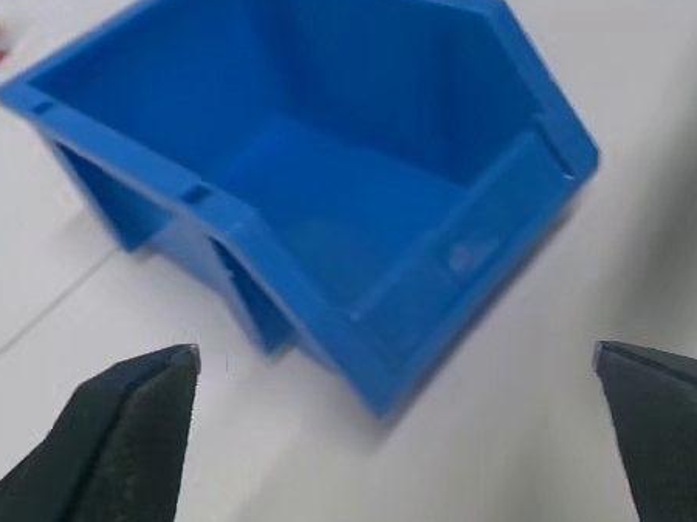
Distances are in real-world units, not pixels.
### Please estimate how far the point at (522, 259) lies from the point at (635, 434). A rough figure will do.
142mm

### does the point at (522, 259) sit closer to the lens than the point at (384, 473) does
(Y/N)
N

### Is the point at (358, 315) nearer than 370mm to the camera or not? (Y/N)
Y

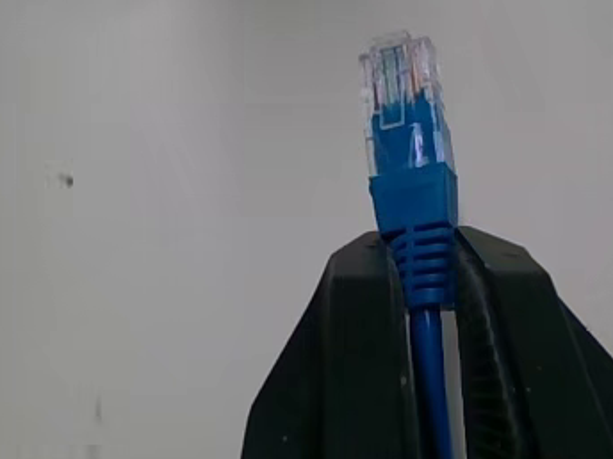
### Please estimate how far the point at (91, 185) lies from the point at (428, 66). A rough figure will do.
77mm

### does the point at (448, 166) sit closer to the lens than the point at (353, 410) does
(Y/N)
N

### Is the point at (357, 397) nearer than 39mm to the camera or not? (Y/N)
N

